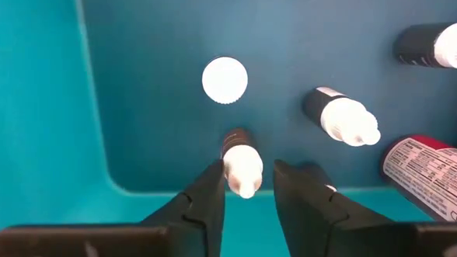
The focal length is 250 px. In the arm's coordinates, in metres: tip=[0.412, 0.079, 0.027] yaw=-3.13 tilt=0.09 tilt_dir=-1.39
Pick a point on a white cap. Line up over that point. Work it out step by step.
White cap: pixel (239, 162)
Spot straight below the gripper: (249, 168)
Gap right in the picture ≈ -0.004 m
Gap up in the picture ≈ 0.004 m
Picture right, in the arm's axes = (cos(yaw), sin(yaw)) = (cos(-3.13), sin(-3.13)) = (-1.000, -0.012)
Picture up, in the arm's axes = (-sin(yaw), cos(yaw)) = (0.012, -1.000)
Move = gap right × picture right + gap up × picture up = -0.004 × (-1.000, -0.012) + 0.004 × (0.012, -1.000) = (0.004, -0.004) m
Goal = tip + move = (0.412, 0.079) + (0.004, -0.004) = (0.416, 0.075) m
Length of the move = √(0.004² + (-0.004)²) = 0.006 m
Lined up before the move (within 0.02 m)? 0.006 < 0.02, so yes
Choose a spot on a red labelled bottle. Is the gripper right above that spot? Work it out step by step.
Red labelled bottle: pixel (430, 171)
Spot straight below the gripper: (249, 168)
Gap right in the picture ≈ 0.085 m
Gap up in the picture ≈ -0.004 m
Picture right, in the arm's axes = (cos(yaw), sin(yaw)) = (cos(-3.13), sin(-3.13)) = (-1.000, -0.012)
Picture up, in the arm's axes = (-sin(yaw), cos(yaw)) = (0.012, -1.000)
Move = gap right × picture right + gap up × picture up = 0.085 × (-1.000, -0.012) + (-0.004) × (0.012, -1.000) = (-0.085, 0.003) m
Goal = tip + move = (0.412, 0.079) + (-0.085, 0.003) = (0.327, 0.082) m
Length of the move = √((-0.085)² + 0.003²) = 0.085 m
Lined up (within 0.02 m)? 0.085 ≥ 0.02, so no
